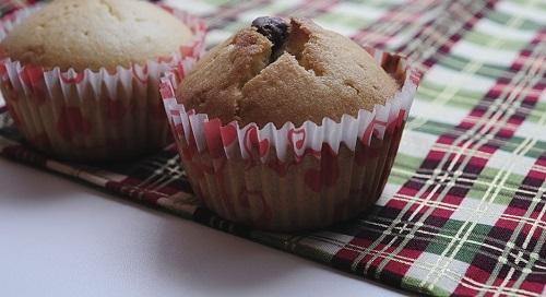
Q: i wonder if the cupcake at <289, 125> is wider than 30 millimetres
(yes/no)
A: yes
Q: What's the range from the camera to the cupcake at <289, 125>? Use mm. A rough figure will do. Write numbers in words.
A: three hundred fifteen millimetres
